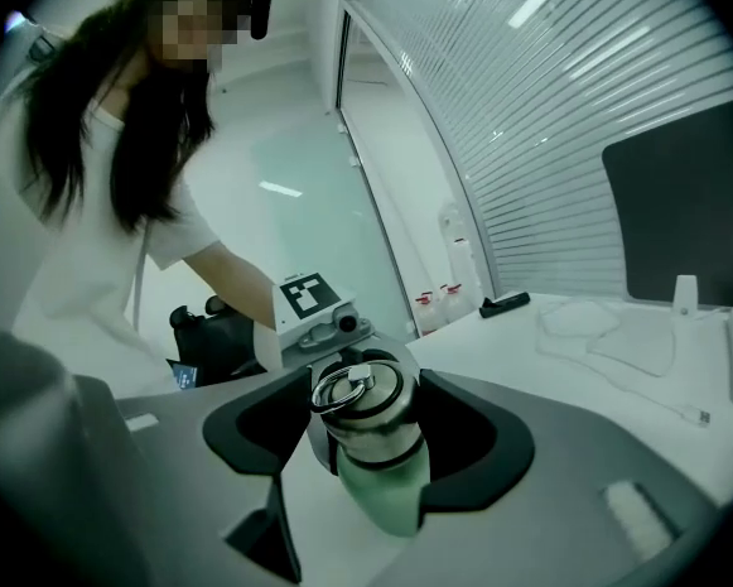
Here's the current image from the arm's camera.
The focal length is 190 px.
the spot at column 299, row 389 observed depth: 93 millimeters.
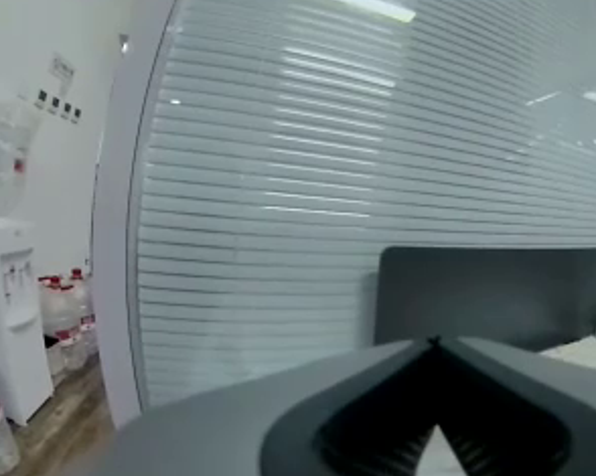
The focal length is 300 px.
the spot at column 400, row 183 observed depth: 484 millimeters.
